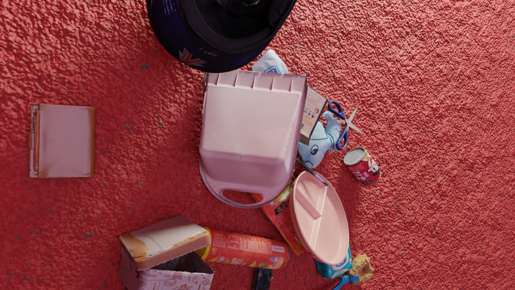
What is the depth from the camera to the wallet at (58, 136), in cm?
65.7
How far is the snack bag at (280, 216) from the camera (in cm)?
89.3
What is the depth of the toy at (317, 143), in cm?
93.4
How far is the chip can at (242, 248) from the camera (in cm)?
82.5
